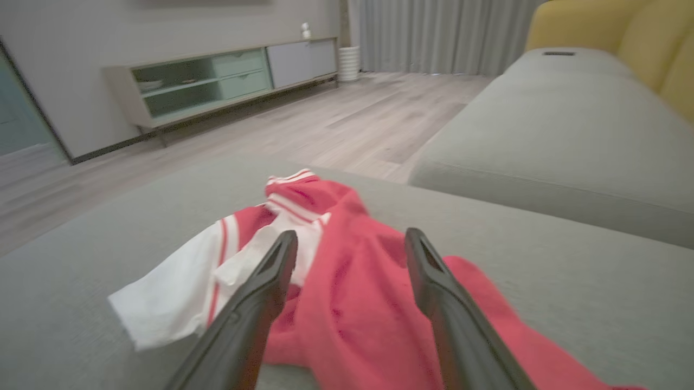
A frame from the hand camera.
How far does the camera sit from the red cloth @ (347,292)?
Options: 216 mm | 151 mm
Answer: 151 mm
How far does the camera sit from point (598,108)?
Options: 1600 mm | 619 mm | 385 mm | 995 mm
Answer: 619 mm
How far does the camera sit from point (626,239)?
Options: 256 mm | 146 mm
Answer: 256 mm
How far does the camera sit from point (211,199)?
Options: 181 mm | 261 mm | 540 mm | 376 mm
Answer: 376 mm
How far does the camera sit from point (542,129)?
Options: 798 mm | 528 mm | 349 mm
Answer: 528 mm
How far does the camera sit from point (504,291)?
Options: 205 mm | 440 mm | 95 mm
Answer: 205 mm
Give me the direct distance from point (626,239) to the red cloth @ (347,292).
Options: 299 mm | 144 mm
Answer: 299 mm
